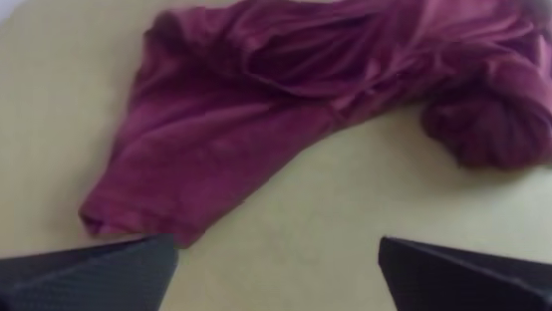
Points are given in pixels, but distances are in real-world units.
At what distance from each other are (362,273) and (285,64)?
0.172 m

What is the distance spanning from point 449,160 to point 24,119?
40.9cm

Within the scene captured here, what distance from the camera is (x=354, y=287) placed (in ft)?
0.777

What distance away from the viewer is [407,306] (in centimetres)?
8.7

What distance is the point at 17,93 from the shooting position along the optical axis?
0.971ft

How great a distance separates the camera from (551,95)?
210 millimetres

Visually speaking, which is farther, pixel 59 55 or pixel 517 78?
pixel 59 55

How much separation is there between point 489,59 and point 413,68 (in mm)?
67

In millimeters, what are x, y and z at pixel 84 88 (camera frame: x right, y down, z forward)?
(-185, -65, 291)

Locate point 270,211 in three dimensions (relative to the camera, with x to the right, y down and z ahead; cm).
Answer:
(-0.4, 4.2, 25.5)

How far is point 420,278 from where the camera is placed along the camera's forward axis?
0.081 meters

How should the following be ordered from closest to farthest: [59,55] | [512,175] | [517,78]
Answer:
[517,78]
[512,175]
[59,55]

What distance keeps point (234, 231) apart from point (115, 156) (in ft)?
0.374

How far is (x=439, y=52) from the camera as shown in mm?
250

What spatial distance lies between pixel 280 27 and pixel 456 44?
0.484 ft

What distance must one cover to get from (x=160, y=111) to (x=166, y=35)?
0.068m

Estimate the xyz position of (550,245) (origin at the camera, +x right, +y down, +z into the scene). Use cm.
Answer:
(25.5, 8.3, 23.5)

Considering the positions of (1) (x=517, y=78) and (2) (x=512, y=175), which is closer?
(1) (x=517, y=78)

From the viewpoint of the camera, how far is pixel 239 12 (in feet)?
0.894

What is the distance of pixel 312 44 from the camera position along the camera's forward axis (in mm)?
266

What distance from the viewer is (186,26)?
0.266 meters

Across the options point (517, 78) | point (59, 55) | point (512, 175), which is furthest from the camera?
point (59, 55)
